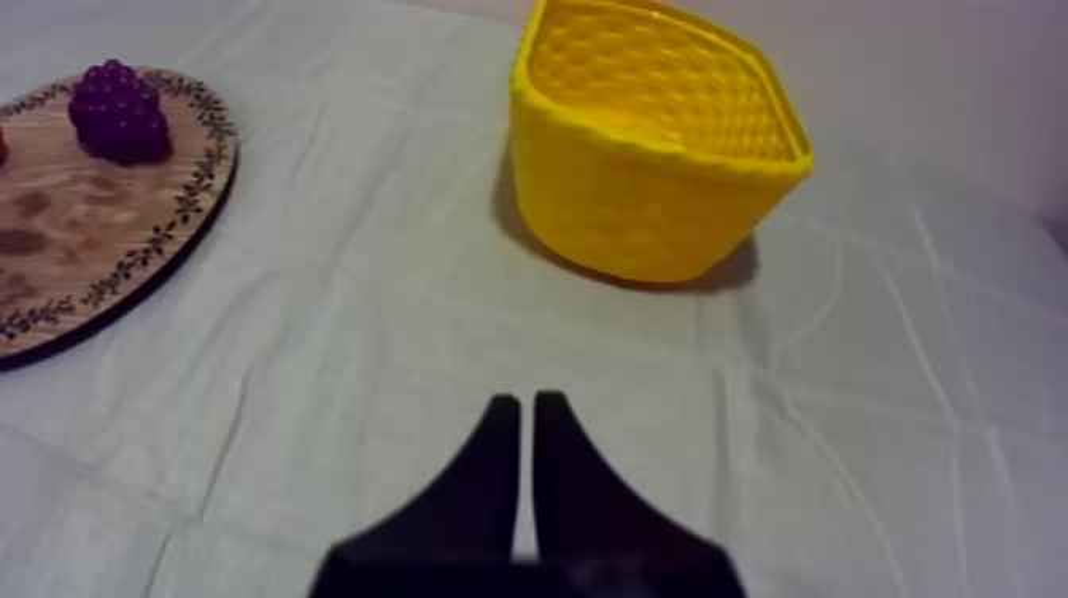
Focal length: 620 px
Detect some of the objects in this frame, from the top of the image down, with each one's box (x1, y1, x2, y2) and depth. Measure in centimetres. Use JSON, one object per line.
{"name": "yellow plastic basket", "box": [512, 0, 812, 283], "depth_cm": 28.7}
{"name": "white tablecloth", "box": [0, 0, 1068, 598], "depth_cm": 35.5}
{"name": "purple grape bunch", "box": [68, 59, 172, 165], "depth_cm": 32.8}
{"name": "round wooden board", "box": [0, 68, 238, 369], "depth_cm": 30.2}

